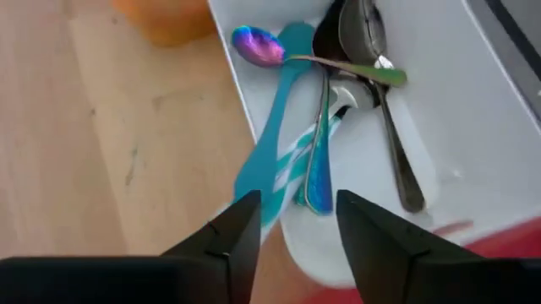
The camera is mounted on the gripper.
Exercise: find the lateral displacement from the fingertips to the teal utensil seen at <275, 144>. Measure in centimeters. From here, 0.9 cm to the left.
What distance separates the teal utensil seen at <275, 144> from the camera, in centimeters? That's 14.9 cm.
